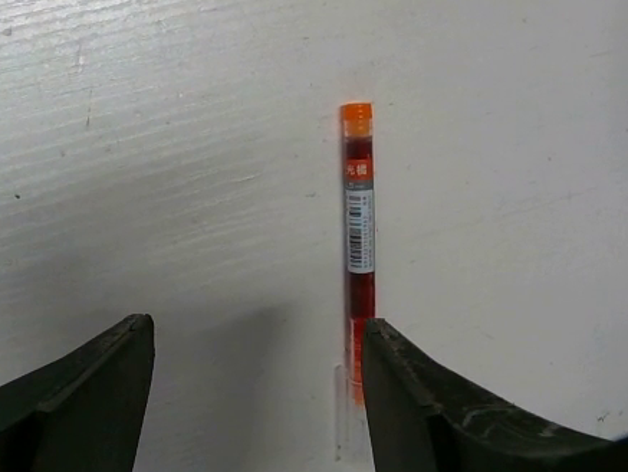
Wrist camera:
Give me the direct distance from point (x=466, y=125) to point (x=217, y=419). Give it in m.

0.141

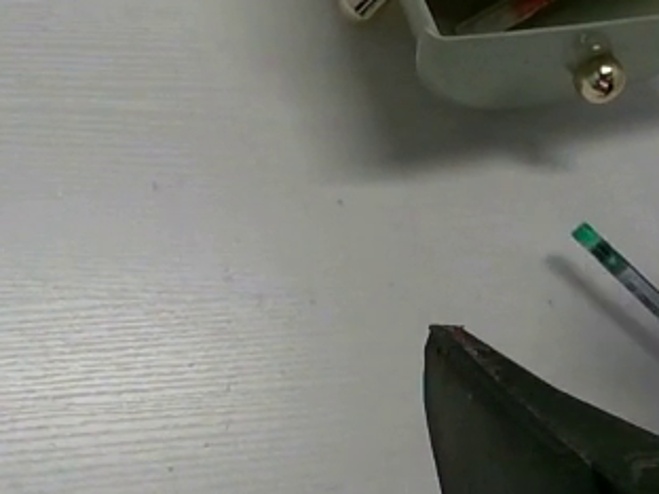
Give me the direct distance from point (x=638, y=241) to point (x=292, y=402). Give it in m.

0.213

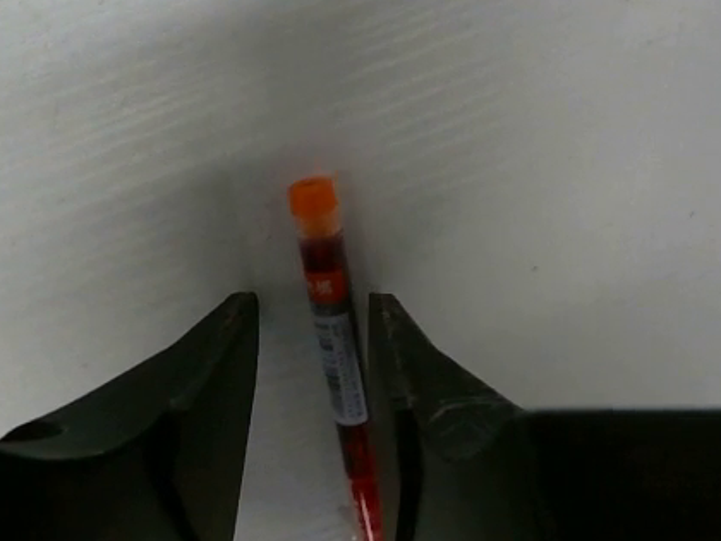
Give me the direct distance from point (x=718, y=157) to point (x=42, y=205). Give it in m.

0.147

